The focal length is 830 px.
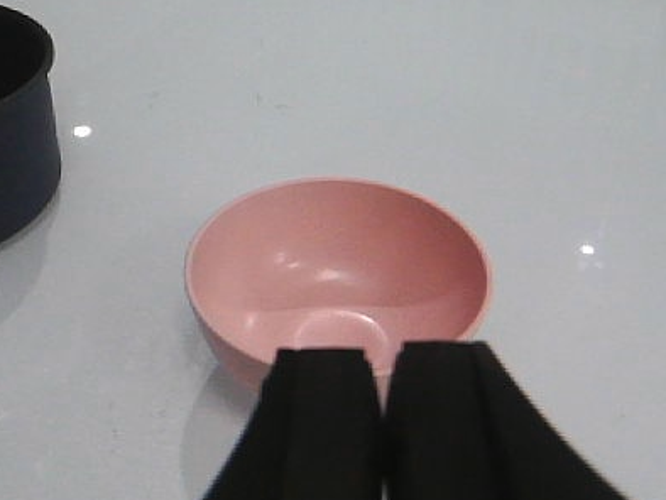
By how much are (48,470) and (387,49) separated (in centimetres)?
44.2

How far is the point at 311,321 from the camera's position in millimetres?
405

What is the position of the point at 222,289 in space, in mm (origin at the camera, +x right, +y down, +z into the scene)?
(-50, 18, 385)

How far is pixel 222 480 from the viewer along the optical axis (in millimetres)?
84

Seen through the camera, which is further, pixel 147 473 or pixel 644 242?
pixel 644 242

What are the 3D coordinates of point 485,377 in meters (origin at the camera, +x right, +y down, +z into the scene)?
(0.018, 0.015, 0.101)

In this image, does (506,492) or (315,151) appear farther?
(315,151)

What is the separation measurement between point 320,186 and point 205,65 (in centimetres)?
26.2

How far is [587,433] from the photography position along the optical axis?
0.373 m

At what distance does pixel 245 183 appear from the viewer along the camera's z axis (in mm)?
510

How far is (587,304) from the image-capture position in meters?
0.440

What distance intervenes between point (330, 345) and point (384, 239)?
6.2 cm

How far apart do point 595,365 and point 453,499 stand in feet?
1.125

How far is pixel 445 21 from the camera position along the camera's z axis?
0.727 m

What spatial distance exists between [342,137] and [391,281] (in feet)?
0.562

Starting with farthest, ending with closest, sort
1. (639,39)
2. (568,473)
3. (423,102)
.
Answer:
(639,39), (423,102), (568,473)

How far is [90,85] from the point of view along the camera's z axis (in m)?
0.597

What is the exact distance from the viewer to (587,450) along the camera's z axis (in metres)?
0.366

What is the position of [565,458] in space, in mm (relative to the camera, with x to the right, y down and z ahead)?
(23, 20, 84)

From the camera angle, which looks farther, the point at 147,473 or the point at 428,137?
the point at 428,137

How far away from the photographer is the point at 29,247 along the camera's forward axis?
45.3 centimetres

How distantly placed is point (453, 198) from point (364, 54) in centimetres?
20.4

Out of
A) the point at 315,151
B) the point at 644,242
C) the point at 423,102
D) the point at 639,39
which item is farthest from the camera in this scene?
the point at 639,39
